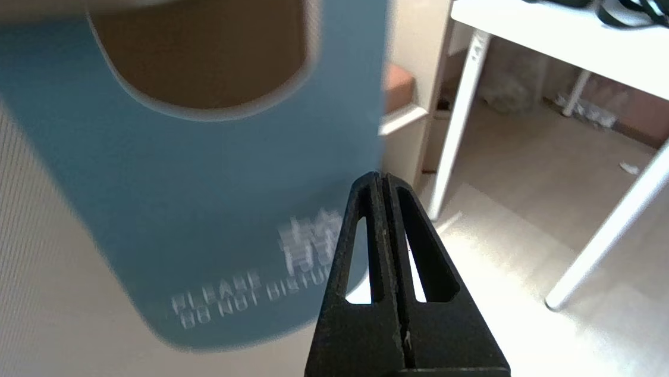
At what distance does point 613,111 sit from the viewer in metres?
1.77

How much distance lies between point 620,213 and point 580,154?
951 mm

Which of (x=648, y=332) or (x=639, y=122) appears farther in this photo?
(x=639, y=122)

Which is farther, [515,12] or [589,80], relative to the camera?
[589,80]

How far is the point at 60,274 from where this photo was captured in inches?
7.96

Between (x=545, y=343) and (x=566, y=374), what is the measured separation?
88 millimetres

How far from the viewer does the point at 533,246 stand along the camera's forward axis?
1311 mm

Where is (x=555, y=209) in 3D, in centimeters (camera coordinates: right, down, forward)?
(83.7, 8.3, 143.9)

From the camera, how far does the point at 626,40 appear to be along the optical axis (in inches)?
30.40

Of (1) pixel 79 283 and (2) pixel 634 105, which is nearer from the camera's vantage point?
(1) pixel 79 283

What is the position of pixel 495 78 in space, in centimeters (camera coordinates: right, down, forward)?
(76.6, -52.0, 183.8)

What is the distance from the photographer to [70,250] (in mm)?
196

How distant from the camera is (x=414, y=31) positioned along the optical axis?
1.03 metres

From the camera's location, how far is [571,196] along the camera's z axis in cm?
148.8

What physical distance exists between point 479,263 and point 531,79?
3.217 feet

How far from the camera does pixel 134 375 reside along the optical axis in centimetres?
28.0

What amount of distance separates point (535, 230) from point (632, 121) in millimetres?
904
